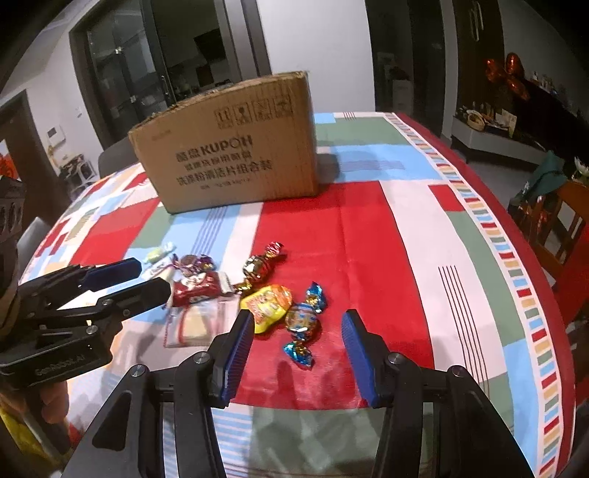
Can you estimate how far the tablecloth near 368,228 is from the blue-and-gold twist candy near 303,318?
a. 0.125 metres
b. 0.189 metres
a.
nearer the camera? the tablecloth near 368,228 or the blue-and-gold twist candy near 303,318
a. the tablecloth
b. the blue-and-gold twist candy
b.
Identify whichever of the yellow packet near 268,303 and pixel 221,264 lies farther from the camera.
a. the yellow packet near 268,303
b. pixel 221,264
b.
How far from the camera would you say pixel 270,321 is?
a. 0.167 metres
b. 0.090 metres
a.
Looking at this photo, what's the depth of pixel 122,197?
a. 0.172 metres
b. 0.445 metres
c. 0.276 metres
b.
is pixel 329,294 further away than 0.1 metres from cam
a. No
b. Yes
b.
